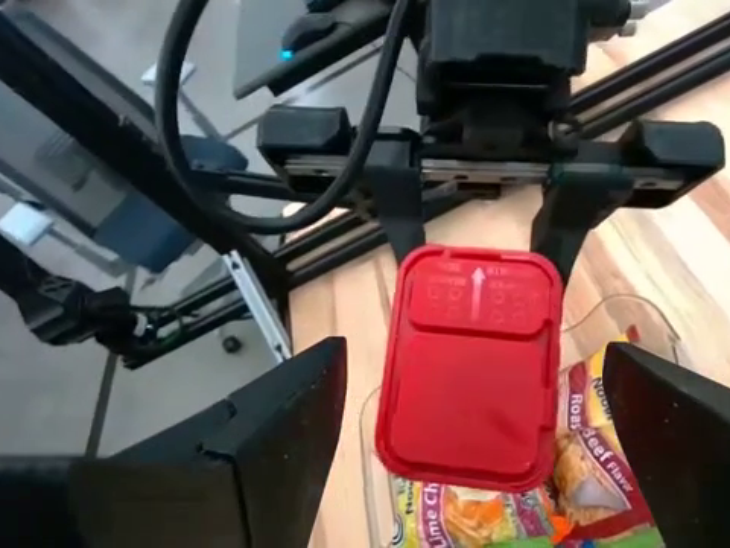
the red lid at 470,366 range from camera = 13.3 cm.
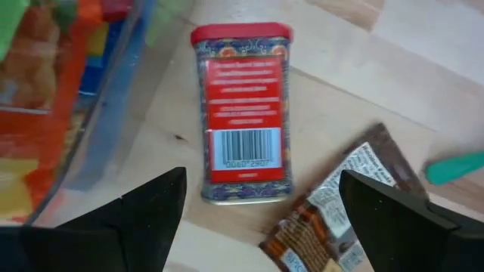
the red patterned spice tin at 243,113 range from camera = 10.8 cm.
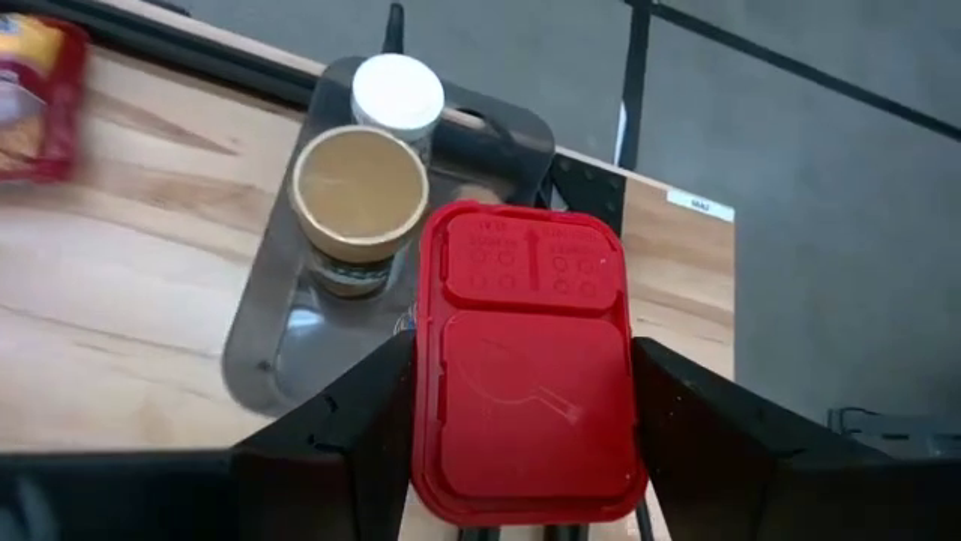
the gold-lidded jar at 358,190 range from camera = 22.0 cm.
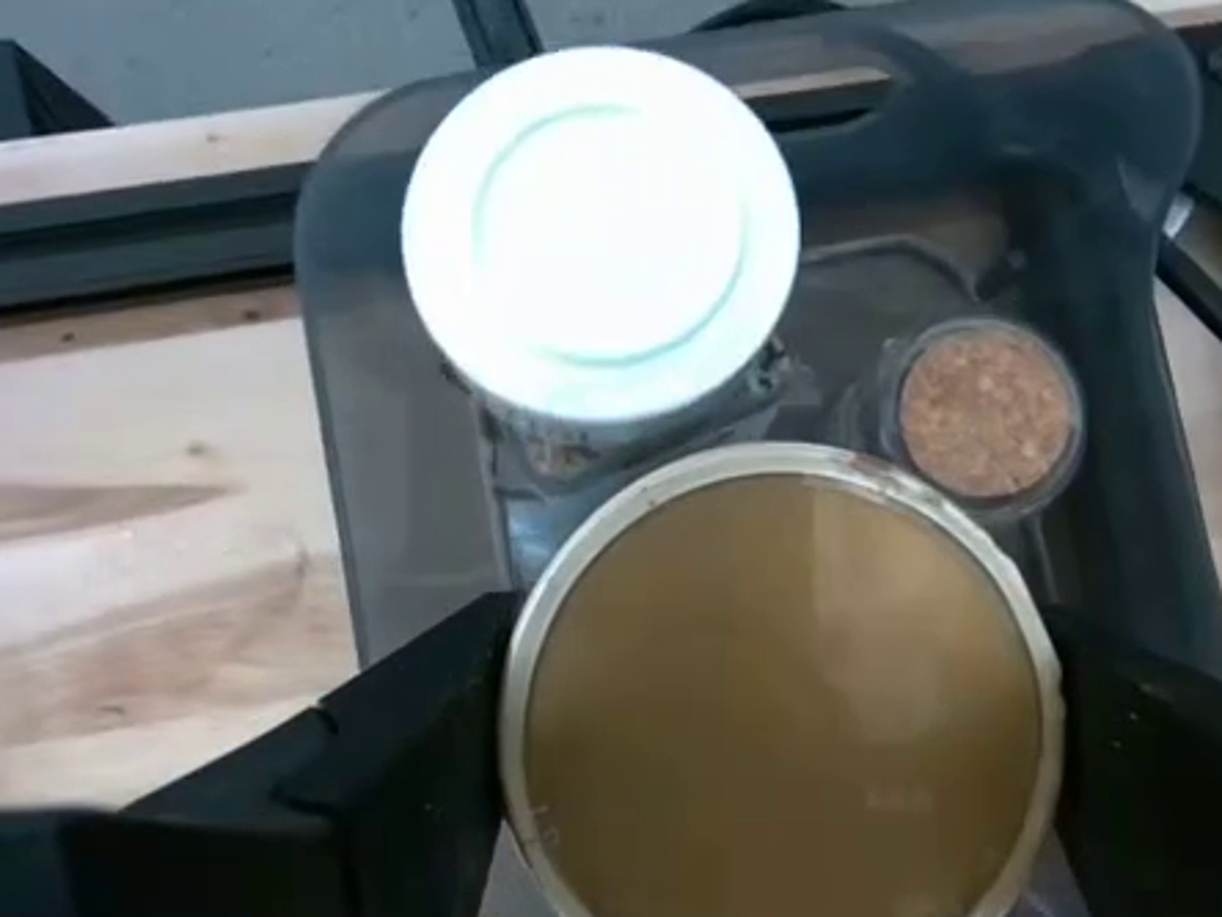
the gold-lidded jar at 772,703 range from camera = 9.4 cm.
